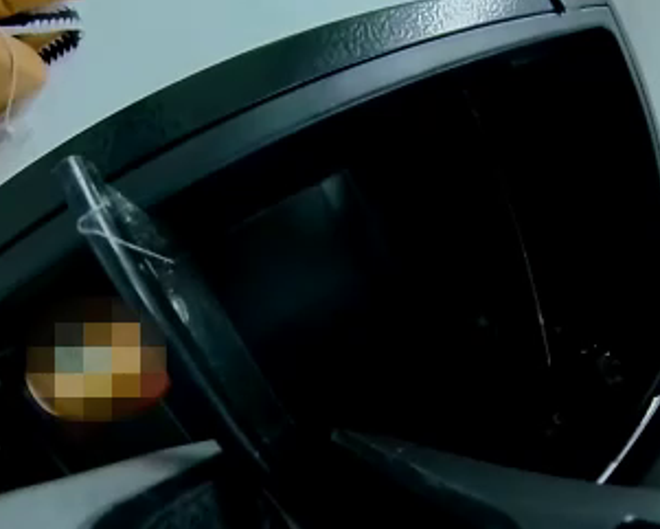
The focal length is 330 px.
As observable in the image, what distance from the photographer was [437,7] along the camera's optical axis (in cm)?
12.2

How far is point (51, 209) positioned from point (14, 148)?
767 millimetres

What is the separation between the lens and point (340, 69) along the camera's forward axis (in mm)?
110

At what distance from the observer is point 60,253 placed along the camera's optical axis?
88mm

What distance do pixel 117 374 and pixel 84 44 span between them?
2.414 feet

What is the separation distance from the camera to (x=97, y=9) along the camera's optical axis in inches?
19.37

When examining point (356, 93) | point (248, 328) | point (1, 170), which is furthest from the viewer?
point (1, 170)

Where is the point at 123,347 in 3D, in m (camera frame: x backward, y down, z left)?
(-0.173, 0.050, 0.123)

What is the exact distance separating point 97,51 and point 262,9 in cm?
37.5

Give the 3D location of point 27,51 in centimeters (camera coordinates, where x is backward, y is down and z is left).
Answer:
(-40.5, -40.4, 54.6)

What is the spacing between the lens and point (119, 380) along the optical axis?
17.4 cm

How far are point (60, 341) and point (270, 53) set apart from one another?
7.65 inches

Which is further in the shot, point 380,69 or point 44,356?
point 44,356

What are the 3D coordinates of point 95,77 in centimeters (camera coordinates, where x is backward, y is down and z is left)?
(-54.9, -40.3, 48.7)

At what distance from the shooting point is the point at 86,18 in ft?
1.604

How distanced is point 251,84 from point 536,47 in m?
0.166

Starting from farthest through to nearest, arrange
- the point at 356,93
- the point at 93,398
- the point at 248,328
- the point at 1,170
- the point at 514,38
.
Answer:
the point at 1,170
the point at 248,328
the point at 93,398
the point at 514,38
the point at 356,93

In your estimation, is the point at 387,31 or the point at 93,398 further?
the point at 93,398

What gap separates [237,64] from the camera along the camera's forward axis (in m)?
0.099

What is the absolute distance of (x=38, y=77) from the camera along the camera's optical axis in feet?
1.532

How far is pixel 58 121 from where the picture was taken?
0.544 meters

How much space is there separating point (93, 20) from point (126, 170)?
75.5cm
